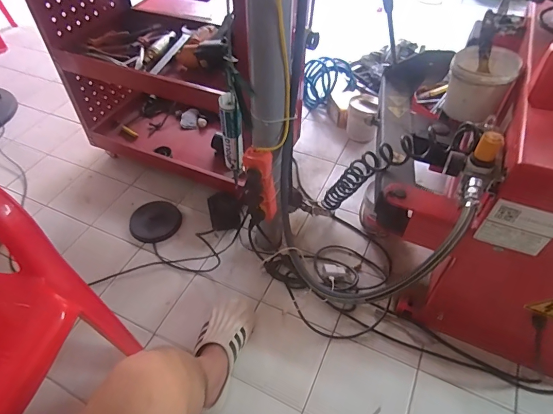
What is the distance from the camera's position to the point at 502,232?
26.95 inches

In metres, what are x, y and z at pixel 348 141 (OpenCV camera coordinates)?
(0.290, -0.268, 1.580)

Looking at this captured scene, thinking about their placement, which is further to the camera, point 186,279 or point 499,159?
point 186,279

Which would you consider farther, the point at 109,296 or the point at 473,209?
the point at 109,296

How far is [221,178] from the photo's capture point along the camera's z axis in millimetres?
1267

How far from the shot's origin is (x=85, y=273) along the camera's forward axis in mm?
1070

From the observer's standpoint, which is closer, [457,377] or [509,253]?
[509,253]

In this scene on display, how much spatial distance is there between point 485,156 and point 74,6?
1300 mm

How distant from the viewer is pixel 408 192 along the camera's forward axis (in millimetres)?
779

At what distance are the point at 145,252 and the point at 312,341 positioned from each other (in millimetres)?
559

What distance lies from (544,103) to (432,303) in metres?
0.486

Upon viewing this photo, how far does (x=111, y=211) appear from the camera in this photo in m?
1.297

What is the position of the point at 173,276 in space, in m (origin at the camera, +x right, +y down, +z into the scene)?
(-0.298, 0.203, 1.079)

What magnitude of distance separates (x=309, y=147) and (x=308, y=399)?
92.2 cm

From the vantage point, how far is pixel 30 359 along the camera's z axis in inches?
20.40

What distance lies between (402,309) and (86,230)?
1.000 meters

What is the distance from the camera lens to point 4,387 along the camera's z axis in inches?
19.38

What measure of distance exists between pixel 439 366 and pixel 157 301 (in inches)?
28.91

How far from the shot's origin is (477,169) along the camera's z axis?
2.152ft

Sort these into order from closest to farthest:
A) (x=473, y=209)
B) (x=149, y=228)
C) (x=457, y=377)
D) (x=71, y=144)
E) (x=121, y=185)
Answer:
(x=473, y=209) < (x=457, y=377) < (x=149, y=228) < (x=121, y=185) < (x=71, y=144)

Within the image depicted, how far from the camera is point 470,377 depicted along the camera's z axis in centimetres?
91.9

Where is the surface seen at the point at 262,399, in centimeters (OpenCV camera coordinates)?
(-3.3, 43.4, 84.8)

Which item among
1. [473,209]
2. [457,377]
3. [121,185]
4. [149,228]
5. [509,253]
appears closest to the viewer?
[473,209]
